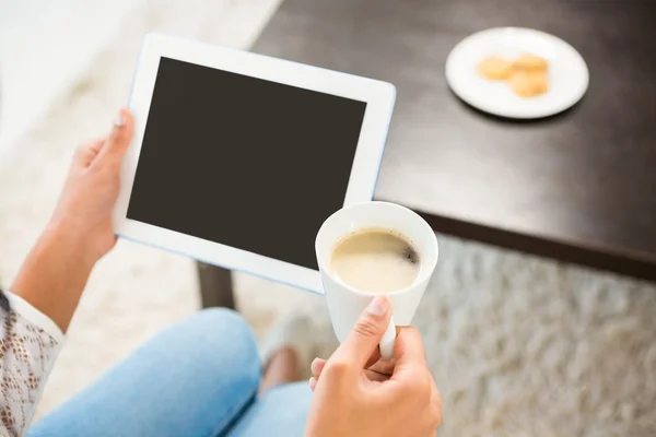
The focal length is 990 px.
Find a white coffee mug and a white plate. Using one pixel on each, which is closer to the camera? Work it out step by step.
White coffee mug: at (360, 299), depth ≈ 73.5 cm
White plate: at (501, 91), depth ≈ 110.0 cm
Depths: 73.5 < 110.0
Closer: white coffee mug
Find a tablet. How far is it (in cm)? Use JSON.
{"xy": [245, 156], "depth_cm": 91.2}
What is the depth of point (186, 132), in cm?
91.6
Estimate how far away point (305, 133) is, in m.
0.894
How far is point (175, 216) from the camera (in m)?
0.922
